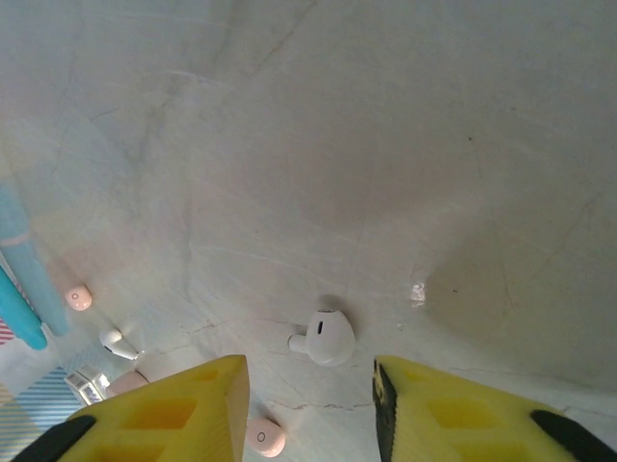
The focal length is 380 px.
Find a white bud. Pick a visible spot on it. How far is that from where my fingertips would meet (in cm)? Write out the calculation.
Where the fingertips would meet: pixel (310, 375), depth ≈ 9.3 cm
White bud: pixel (326, 337), depth ≈ 11.1 cm
Forward = object depth − fingertip depth = 11.1 − 9.3 = 1.8 cm
Right of the fingertips ≈ 0.5 cm
Down from the fingertips ≈ -0.4 cm
Total distance = √(forward² + right² + down²) = √(1.8² + 0.5² + (-0.4)²) = 1.9 cm
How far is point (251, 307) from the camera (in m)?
0.147
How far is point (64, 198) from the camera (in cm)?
21.7
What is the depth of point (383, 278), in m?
0.098
